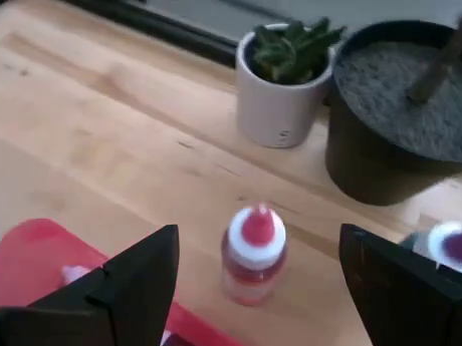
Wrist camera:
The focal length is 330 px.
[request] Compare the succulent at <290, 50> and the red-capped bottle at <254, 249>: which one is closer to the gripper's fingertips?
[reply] The red-capped bottle
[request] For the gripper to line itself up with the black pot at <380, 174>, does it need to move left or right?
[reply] Right
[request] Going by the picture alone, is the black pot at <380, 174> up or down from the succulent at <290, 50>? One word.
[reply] Down
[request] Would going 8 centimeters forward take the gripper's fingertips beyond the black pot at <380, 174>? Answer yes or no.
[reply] No
